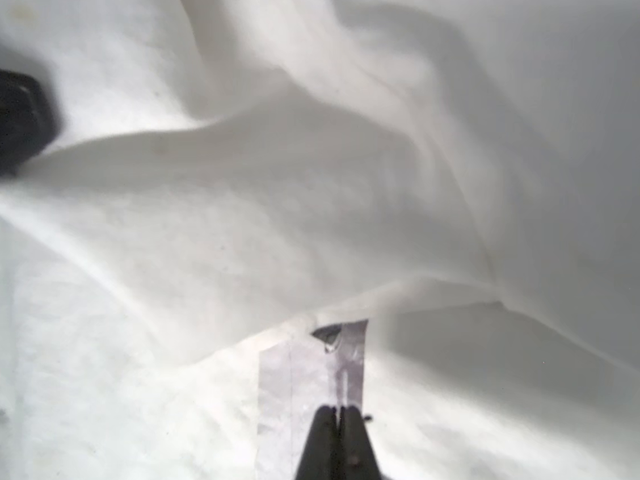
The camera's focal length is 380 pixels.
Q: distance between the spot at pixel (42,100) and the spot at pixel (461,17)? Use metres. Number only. 0.106
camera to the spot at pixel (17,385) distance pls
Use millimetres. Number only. 174
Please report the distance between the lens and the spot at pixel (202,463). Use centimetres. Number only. 14.6
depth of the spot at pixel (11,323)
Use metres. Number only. 0.173
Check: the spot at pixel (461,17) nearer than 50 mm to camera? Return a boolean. false
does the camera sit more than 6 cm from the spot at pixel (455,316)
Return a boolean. true
